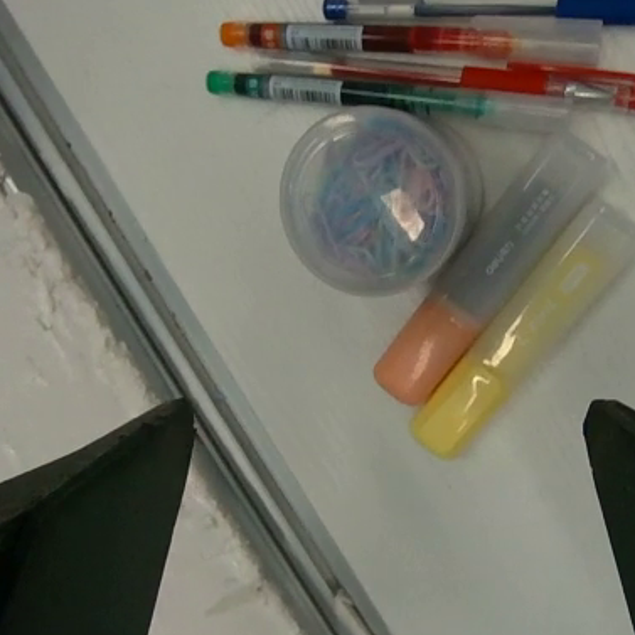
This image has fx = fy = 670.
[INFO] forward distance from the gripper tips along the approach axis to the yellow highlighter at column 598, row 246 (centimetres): 9.3
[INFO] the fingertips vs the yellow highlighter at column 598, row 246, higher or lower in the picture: lower
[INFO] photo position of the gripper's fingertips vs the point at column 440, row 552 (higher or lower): higher
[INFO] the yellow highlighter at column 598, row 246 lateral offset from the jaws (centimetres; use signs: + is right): 7.5
